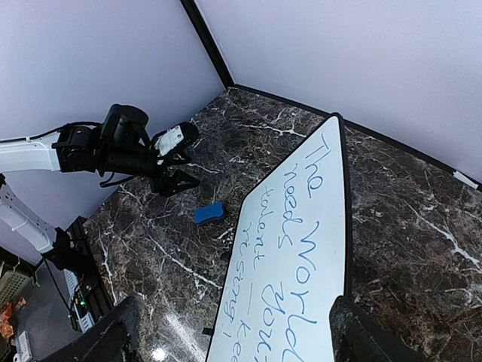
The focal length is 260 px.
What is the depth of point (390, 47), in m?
0.37
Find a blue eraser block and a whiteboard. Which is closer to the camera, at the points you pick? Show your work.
Blue eraser block: pixel (212, 213), depth ≈ 55.7 cm
Whiteboard: pixel (285, 282), depth ≈ 27.2 cm
Comparison: 27.2 < 55.7
Closer to the camera: whiteboard
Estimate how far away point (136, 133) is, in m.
0.43
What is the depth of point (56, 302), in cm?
58.5
